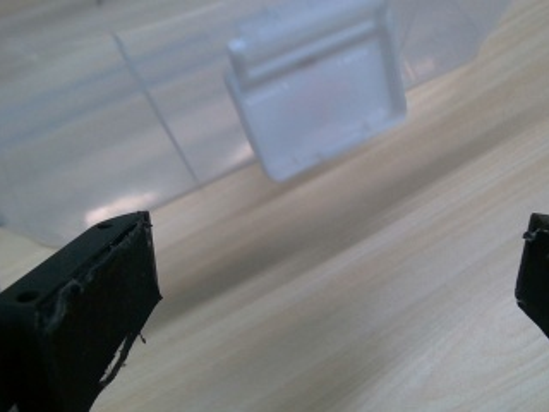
### Tell me if the surface at <297, 381> is nearer to the camera than 40 centimetres.
yes

### Need depth of the surface at <191, 371> from the camera. (in cm) No need to be exact. Say it as you would aloud.
eighteen centimetres

### I want to know how far the surface at <376, 375> is from the camera. (in cm) No need to be exact. Say it as you would aloud.
seventeen centimetres

### The surface at <249, 376> — depth? (in cm) No need to be exact. Say it as you would aloud.
eighteen centimetres

### From this vantage point, how far off is the surface at <349, 242>? (in cm) No need to be exact. Say it as you would aloud.
twenty centimetres

### Measure how far the surface at <376, 375> and the surface at <333, 335> are from each other. (in cm) No need to be exact. Say it as you would aloud.
three centimetres

### Does the surface at <254, 239> fall at a range of less than 30 centimetres from the camera?
yes

